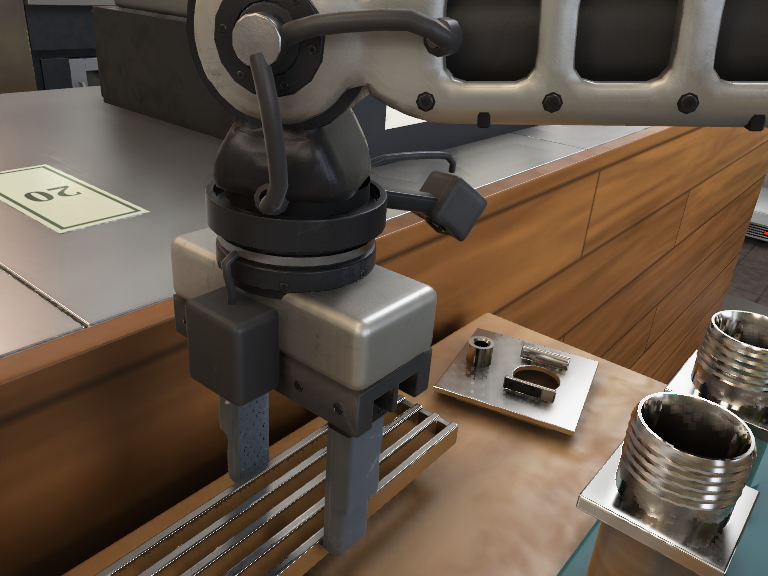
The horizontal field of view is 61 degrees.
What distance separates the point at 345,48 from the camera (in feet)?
0.651

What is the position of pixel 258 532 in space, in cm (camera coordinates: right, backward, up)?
(-5.8, -30.2, -11.4)

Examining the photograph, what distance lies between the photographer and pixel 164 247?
0.417 meters

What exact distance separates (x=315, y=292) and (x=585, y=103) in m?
0.112

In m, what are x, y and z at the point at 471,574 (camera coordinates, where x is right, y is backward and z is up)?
(0.044, -0.326, -0.144)

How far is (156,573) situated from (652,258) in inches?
38.28

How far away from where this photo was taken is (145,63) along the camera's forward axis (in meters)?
0.724

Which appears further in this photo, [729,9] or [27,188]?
[27,188]

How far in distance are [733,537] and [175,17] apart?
2.300 feet

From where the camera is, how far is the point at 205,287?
0.271 meters

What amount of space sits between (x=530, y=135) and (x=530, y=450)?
0.489 metres

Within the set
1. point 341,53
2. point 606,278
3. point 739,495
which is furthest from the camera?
point 606,278

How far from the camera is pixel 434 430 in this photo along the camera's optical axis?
0.388 m

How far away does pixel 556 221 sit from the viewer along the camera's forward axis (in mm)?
698

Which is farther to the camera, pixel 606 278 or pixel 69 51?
pixel 69 51

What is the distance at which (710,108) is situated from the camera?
0.189m

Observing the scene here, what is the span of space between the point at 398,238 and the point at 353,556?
0.227m

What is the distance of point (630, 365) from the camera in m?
1.200

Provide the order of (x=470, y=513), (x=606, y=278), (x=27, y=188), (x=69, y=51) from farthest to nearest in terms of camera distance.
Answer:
1. (x=69, y=51)
2. (x=606, y=278)
3. (x=27, y=188)
4. (x=470, y=513)

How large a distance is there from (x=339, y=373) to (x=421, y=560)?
0.151m

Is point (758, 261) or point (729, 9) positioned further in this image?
point (758, 261)

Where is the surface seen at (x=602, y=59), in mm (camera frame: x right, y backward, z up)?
(66, -197, 69)

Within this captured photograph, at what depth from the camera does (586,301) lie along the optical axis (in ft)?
2.856
